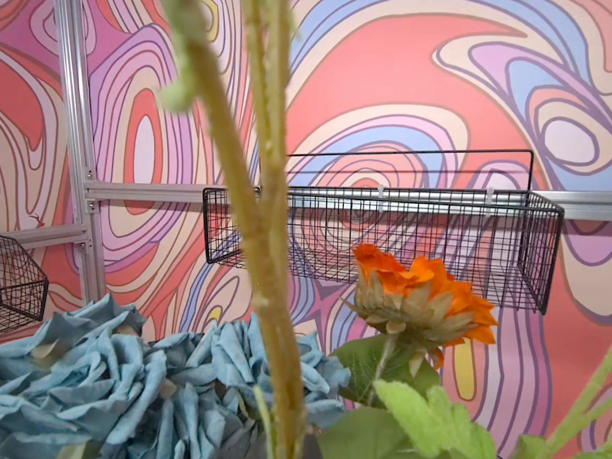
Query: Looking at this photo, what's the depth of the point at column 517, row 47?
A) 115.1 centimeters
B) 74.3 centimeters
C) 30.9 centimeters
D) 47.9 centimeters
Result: D
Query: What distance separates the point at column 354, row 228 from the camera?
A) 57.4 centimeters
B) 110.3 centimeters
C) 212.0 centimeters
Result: A
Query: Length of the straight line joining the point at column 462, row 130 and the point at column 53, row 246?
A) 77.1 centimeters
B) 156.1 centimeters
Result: A
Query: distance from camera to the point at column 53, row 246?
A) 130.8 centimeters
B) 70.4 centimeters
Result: B
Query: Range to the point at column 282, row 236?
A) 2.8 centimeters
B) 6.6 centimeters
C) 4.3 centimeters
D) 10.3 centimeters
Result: B
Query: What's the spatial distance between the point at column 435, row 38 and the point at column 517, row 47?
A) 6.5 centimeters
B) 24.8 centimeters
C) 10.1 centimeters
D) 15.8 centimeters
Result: C
